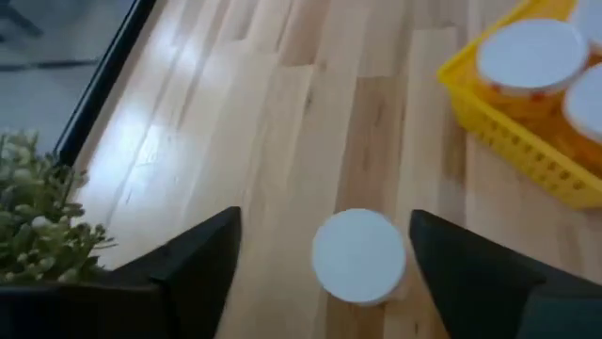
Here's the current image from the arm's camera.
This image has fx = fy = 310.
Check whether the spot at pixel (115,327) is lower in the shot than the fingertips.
Yes.
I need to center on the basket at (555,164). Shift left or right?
Confirmed: right.
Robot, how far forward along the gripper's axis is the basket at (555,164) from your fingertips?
About 4.9 cm, forward only.
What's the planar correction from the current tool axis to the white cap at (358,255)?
Shift 1.6 cm to the right and 3.1 cm down.
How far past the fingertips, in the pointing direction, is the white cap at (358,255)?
Approx. 2.6 cm.
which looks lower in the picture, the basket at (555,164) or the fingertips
The fingertips are lower in the picture.
